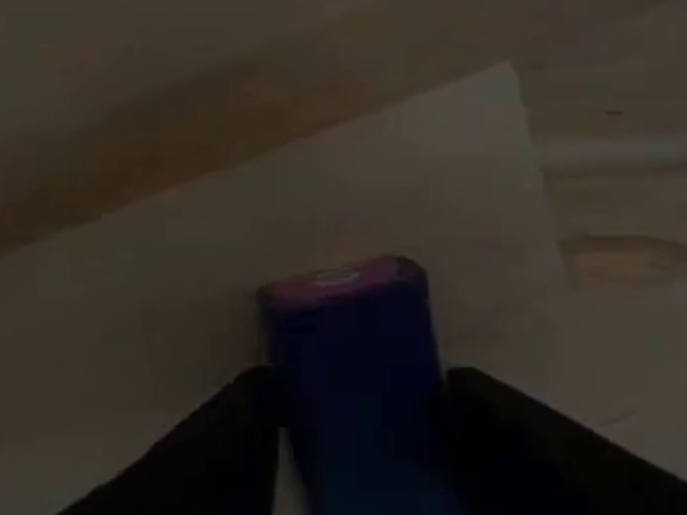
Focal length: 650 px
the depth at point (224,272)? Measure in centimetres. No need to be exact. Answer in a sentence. The estimated depth of point (224,272) from the camera is 10 centimetres.
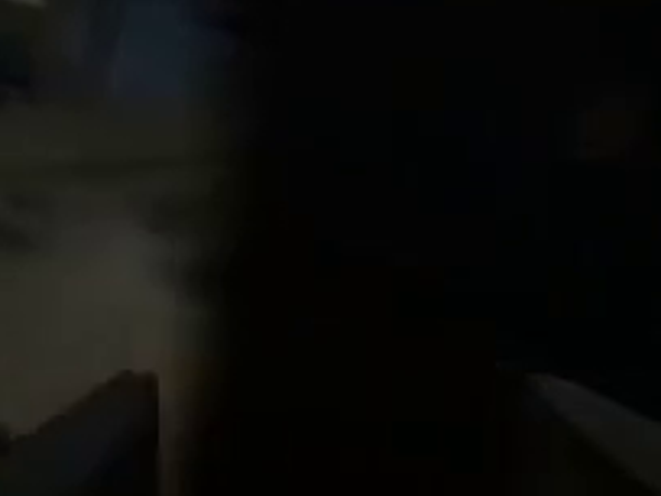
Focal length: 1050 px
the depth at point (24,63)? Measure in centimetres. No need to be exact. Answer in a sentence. The estimated depth of point (24,63) from the camera is 311 centimetres.
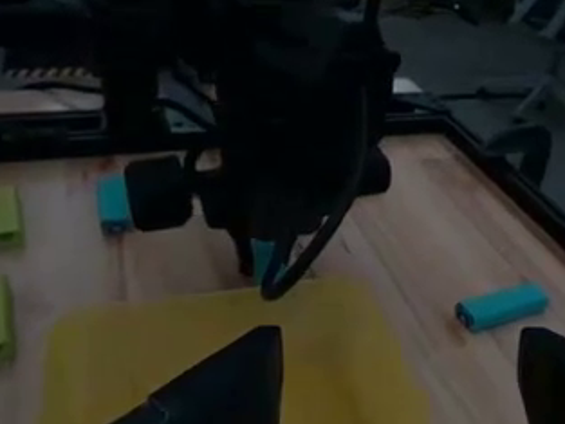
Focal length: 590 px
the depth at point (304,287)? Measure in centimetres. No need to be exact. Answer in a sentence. The estimated depth of point (304,287) from the camera is 37 centimetres.
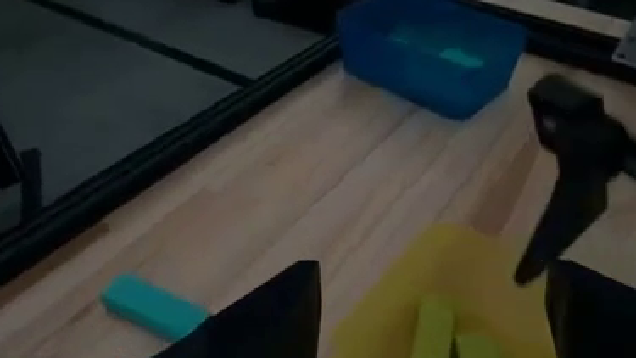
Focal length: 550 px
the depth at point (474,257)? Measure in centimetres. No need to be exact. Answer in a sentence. The estimated depth of point (474,257) from the camera is 35 centimetres.
